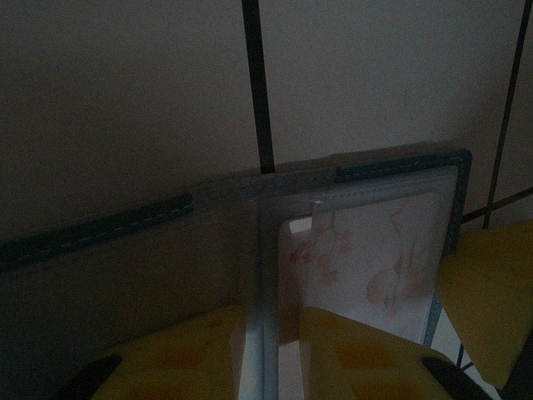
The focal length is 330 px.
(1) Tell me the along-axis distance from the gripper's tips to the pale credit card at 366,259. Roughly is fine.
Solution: About 2 cm, forward only.
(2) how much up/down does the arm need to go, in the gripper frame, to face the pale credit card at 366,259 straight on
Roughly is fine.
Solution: 1 cm up.
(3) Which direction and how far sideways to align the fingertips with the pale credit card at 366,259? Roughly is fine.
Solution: Approximately 3 cm right.
